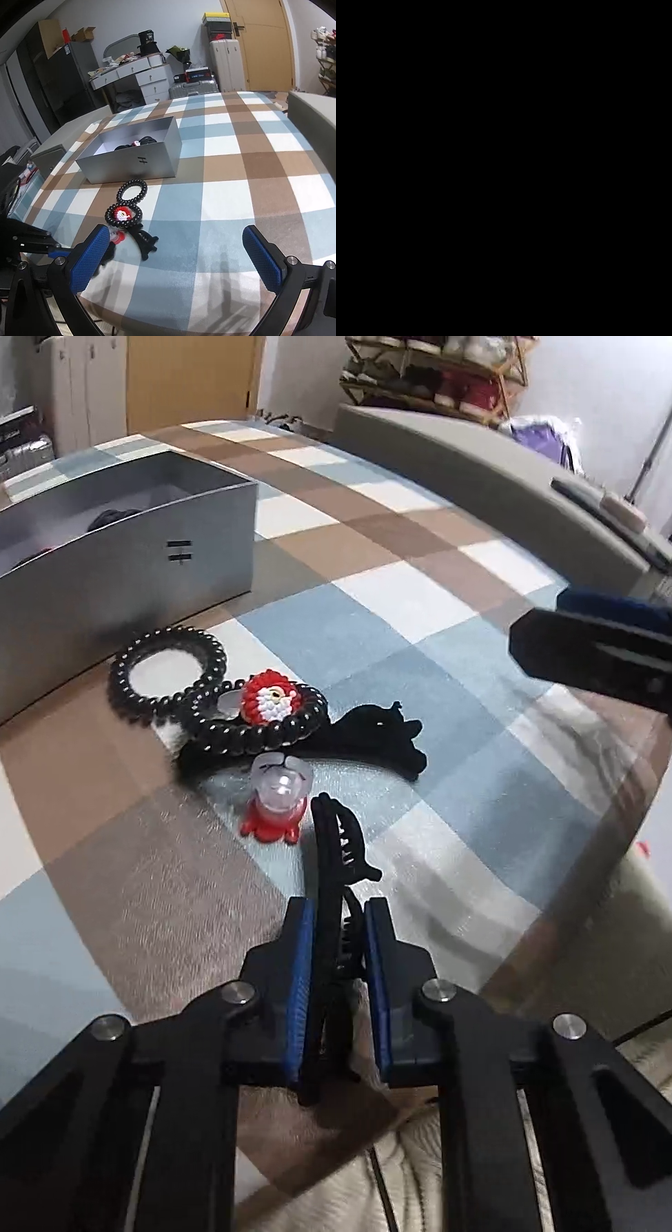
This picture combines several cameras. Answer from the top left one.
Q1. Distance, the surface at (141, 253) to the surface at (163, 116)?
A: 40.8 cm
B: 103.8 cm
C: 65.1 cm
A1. A: 40.8 cm

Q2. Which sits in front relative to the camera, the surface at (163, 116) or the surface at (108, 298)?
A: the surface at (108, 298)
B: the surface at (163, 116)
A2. A: the surface at (108, 298)

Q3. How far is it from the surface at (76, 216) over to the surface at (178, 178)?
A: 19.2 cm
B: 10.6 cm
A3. A: 19.2 cm

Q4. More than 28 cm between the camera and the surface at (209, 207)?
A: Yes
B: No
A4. B: No

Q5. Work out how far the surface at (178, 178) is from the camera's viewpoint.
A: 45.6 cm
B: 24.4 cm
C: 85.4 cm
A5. B: 24.4 cm

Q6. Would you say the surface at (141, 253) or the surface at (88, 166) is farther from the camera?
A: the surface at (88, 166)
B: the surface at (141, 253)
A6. A: the surface at (88, 166)

